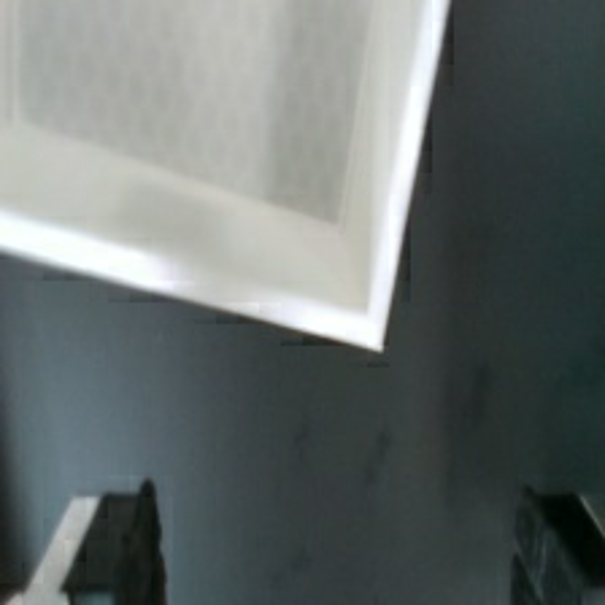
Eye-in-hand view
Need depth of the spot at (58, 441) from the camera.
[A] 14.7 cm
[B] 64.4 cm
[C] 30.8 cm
A

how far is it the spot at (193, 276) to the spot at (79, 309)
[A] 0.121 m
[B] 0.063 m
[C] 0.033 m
B

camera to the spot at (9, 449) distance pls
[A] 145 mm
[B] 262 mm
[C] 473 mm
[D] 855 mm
A

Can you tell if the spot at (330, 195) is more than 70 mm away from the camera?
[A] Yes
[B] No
A

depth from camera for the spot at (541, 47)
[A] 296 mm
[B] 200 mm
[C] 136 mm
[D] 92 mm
C

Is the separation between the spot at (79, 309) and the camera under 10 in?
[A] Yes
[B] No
A

